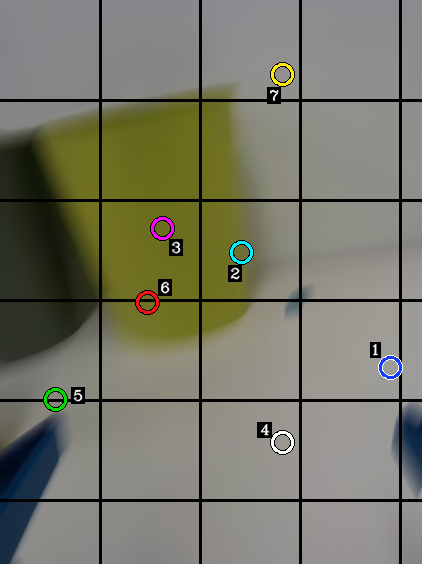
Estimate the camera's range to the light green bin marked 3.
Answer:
42.1 centimetres
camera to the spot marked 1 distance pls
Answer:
35.5 centimetres
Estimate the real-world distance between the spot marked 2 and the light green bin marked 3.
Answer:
10.3 centimetres
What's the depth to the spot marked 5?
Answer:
41.8 centimetres
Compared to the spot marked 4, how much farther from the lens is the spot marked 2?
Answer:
18.5 centimetres
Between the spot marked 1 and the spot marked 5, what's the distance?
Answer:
29.5 centimetres
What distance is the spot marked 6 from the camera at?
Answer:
45.4 centimetres
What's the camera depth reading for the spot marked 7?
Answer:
52.2 centimetres
